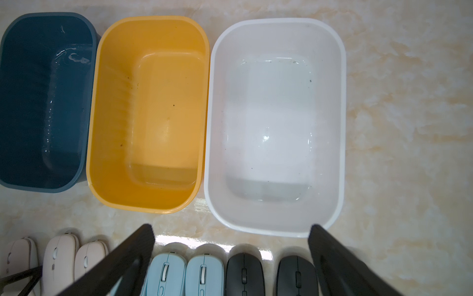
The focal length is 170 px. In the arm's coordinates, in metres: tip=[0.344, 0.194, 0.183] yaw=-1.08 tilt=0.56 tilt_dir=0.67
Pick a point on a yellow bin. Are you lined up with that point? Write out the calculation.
Yellow bin: at (146, 132)
Where the gripper would land: (244, 186)
Error right in the picture ≈ -0.166 m
Error up in the picture ≈ 0.082 m
Picture right, in the arm's axes = (cos(yaw), sin(yaw)) = (cos(-1.08), sin(-1.08)) = (0.471, -0.882)
Picture up, in the arm's axes = (-sin(yaw), cos(yaw)) = (0.882, 0.471)
Move = error right × picture right + error up × picture up = -0.166 × (0.471, -0.882) + 0.082 × (0.882, 0.471) = (-0.006, 0.185) m
Goal = tip + move = (0.344, 0.194) + (-0.006, 0.185) = (0.338, 0.379) m
Length of the move = √((-0.006)² + 0.185²) = 0.185 m
Lined up (within 0.02 m)? 0.185 ≥ 0.02, so no
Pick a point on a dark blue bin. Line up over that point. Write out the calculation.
Dark blue bin: at (48, 47)
Where the gripper would land: (244, 186)
Error right in the picture ≈ -0.348 m
Error up in the picture ≈ 0.220 m
Picture right, in the arm's axes = (cos(yaw), sin(yaw)) = (cos(-1.08), sin(-1.08)) = (0.471, -0.882)
Picture up, in the arm's axes = (-sin(yaw), cos(yaw)) = (0.882, 0.471)
Move = error right × picture right + error up × picture up = -0.348 × (0.471, -0.882) + 0.220 × (0.882, 0.471) = (0.030, 0.411) m
Goal = tip + move = (0.344, 0.194) + (0.030, 0.411) = (0.374, 0.605) m
Length of the move = √(0.030² + 0.411²) = 0.412 m
Lined up to begin with (within 0.02 m)? 0.412 ≥ 0.02, so no
